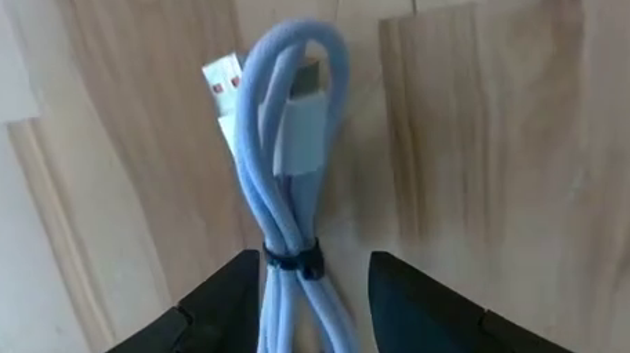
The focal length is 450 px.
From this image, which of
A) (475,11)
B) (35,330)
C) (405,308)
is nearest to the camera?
(405,308)

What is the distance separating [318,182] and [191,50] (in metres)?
0.04

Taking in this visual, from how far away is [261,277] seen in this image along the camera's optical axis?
12.2 cm

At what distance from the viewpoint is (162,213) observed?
0.12 m

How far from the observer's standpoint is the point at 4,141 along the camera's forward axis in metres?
0.12

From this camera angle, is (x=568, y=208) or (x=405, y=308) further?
(x=568, y=208)

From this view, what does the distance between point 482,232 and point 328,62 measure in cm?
6.0

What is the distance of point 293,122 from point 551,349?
2.36 inches

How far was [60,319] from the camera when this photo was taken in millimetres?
129

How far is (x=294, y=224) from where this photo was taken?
10.6 cm

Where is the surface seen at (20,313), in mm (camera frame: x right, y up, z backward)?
(-92, -43, -129)

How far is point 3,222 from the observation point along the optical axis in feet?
0.40

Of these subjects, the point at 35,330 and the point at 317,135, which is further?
the point at 35,330

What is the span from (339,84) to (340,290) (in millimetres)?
57

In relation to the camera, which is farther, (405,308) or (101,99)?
(101,99)

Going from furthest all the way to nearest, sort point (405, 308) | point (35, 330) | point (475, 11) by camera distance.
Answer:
point (35, 330), point (475, 11), point (405, 308)

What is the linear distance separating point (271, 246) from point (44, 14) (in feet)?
0.26

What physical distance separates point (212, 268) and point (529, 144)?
8.9 cm

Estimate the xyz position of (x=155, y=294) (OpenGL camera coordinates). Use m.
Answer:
(-0.047, -0.035, -0.126)

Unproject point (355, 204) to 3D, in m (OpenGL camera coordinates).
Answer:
(0.010, -0.008, -0.119)

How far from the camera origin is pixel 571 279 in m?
0.12

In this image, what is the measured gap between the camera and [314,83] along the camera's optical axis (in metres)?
0.10

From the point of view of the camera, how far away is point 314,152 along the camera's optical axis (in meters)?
0.10
